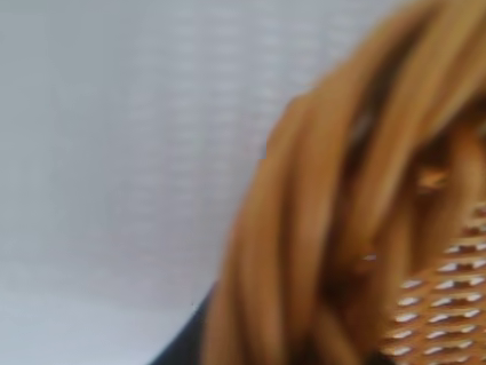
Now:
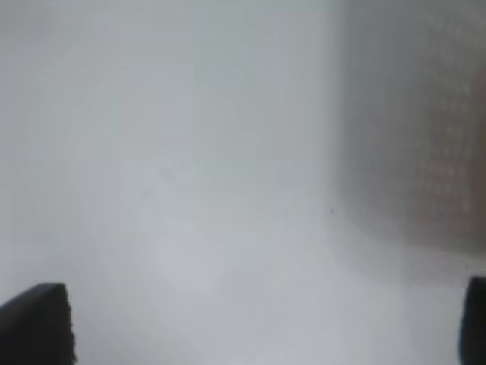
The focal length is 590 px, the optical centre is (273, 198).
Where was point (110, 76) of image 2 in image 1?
out of view
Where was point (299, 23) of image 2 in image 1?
out of view
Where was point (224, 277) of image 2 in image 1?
out of view
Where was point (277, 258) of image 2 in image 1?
out of view
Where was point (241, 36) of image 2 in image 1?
out of view
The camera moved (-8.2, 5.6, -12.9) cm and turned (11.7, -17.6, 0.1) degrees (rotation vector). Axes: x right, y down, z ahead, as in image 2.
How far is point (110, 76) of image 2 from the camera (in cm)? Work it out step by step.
In image 1: out of view, so can't triangulate
Depth by eye ≈ 29.3 cm
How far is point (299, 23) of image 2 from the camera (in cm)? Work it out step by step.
In image 1: out of view, so can't triangulate
Depth by eye ≈ 29.0 cm
